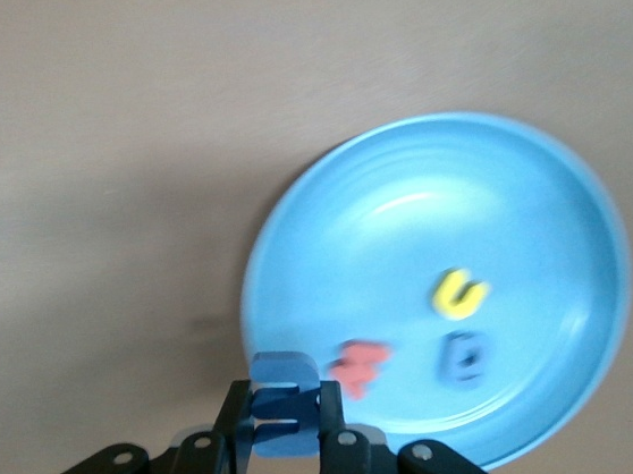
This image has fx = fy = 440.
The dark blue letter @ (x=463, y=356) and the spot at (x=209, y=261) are 15.2 cm apart.
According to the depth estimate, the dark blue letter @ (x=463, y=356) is 24.8 cm from the camera.
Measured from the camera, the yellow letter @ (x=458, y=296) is 24.1 cm away.
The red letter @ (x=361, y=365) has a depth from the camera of 24.2 cm.
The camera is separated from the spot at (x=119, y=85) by 21.6 cm.
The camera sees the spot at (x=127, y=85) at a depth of 21.7 cm.
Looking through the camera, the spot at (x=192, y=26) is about 21.4 cm away.
